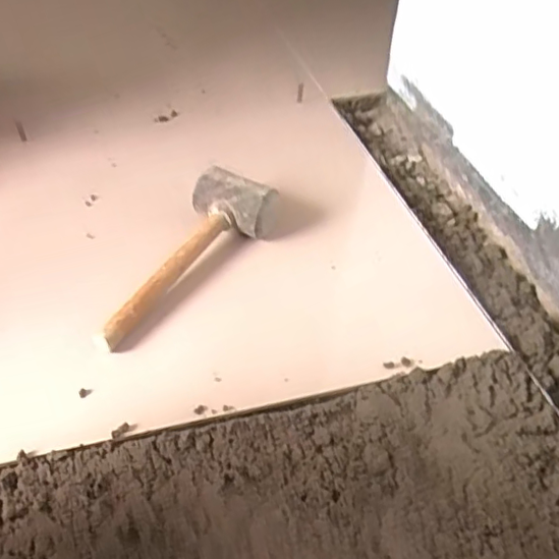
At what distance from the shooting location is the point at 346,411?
63.8 centimetres

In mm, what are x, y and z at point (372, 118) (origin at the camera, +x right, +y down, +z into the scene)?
(158, -274, 1142)

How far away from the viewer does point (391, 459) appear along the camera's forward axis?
593 mm

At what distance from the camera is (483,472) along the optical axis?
0.587 meters

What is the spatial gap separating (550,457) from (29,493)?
51.5 cm

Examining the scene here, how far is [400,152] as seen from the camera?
108.3 cm

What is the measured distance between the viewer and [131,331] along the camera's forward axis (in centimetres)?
68.1

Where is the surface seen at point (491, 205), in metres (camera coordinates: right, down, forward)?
(0.298, -0.097, 0.915)

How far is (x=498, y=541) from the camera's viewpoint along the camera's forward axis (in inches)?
21.18

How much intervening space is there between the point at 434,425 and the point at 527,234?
34.4cm

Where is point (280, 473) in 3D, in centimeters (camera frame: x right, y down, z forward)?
(0.0, 19.6, 57.9)

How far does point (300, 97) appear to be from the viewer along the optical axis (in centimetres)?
112.2

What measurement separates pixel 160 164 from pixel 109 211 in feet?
0.398

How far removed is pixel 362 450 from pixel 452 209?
476mm

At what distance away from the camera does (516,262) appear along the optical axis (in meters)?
0.872

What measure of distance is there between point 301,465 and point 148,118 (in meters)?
0.662

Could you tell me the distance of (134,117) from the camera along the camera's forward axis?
3.344 feet

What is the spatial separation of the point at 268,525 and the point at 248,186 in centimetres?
43.8
